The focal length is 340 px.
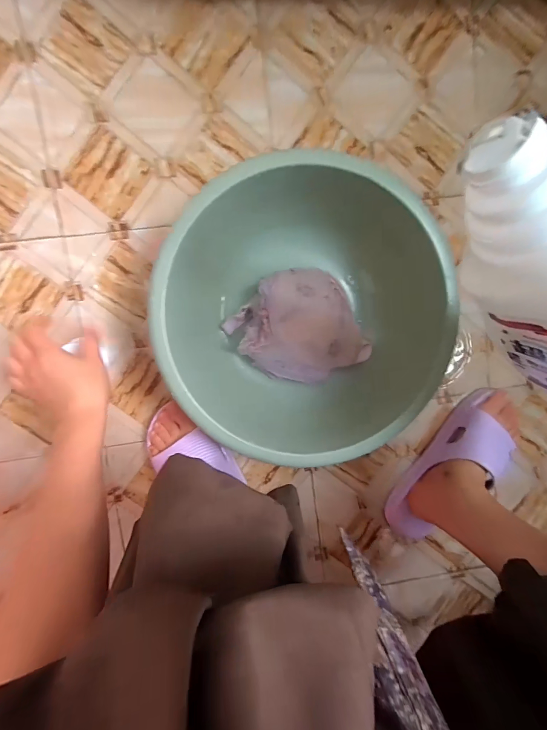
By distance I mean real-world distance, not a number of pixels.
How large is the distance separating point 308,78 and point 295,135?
2.78 inches

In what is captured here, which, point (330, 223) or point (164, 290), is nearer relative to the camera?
point (164, 290)

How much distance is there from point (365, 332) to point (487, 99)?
0.364m

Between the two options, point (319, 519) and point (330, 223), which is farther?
point (319, 519)

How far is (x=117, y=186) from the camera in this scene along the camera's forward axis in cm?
45.7

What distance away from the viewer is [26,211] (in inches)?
17.73

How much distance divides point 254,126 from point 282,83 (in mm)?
64

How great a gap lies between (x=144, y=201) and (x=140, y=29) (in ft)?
0.677

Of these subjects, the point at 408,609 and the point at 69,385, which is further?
the point at 408,609

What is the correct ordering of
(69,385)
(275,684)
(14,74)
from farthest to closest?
(14,74)
(69,385)
(275,684)

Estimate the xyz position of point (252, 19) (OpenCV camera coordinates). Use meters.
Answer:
(-0.027, -0.454, 0.445)

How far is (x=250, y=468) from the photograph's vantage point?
1.720 ft

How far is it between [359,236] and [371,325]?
0.125m

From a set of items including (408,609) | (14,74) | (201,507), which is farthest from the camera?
(408,609)

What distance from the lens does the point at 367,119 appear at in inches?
18.55

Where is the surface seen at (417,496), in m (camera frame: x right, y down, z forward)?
(0.212, 0.192, 0.497)

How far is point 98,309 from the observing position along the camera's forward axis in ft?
1.542

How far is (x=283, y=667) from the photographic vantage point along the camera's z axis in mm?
146

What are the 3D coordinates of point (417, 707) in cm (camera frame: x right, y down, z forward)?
(7.8, 18.5, 18.3)

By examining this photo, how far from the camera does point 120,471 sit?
0.509 meters

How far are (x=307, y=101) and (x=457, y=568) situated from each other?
0.753 metres

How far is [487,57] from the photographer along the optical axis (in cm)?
46.6

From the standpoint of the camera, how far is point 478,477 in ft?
1.487
